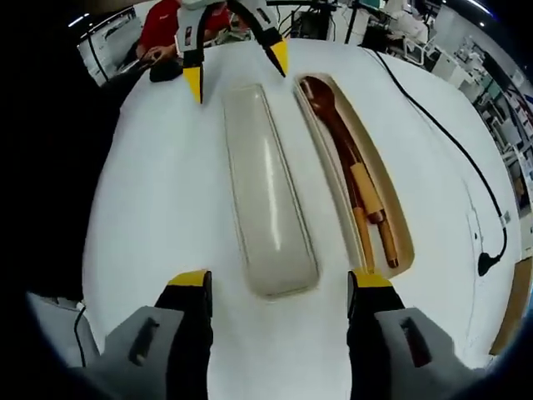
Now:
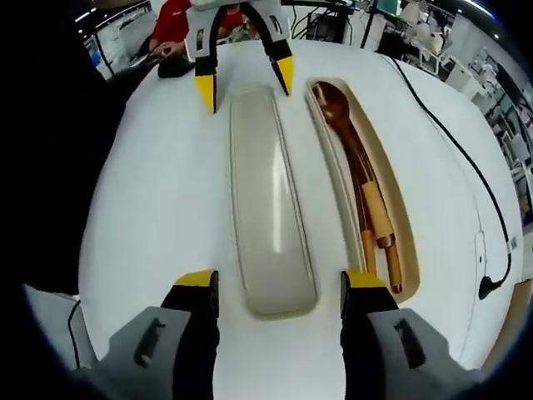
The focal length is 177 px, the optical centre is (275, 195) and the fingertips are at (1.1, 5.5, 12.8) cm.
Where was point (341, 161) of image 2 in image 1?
[331, 148]
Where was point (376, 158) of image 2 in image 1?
[362, 144]
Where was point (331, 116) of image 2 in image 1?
[319, 107]
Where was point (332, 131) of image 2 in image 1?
[320, 121]
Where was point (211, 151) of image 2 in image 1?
[206, 146]
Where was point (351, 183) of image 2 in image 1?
[341, 167]
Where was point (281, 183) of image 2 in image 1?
[276, 172]
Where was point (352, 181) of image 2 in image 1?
[341, 164]
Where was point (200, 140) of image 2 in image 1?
[195, 137]
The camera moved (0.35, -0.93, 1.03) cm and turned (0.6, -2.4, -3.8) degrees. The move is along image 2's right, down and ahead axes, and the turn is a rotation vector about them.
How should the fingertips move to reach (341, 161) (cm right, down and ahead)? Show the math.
Same point in image 1: (331, 148)
Lens distortion: small
Without the rotation = (331, 148) rotated by (-0.6, 2.4, 3.8) degrees = (342, 153)
Disparity in y = 153 - 161 = -8 px, too small to triangulate
Depth ≈ 14.8 cm
Right of the camera ≈ 5.9 cm
Down from the camera ≈ -3.0 cm
Offset = (right, down, depth) - fingertips = (5.9, -3.0, 14.8) - (1.1, 5.5, 12.8) = (4.8, -8.5, 2.0) cm
Between the fingers? no
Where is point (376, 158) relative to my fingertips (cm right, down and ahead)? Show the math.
Same point in image 1: (362, 144)
Lens distortion: too large to triangulate
Depth ≈ 14.0 cm
Right of the camera ≈ 9.2 cm
Down from the camera ≈ -3.3 cm
Offset = (right, down, depth) - fingertips = (9.2, -3.3, 14.0) - (1.1, 5.5, 12.8) = (8.1, -8.8, 1.2) cm
Between the fingers? no
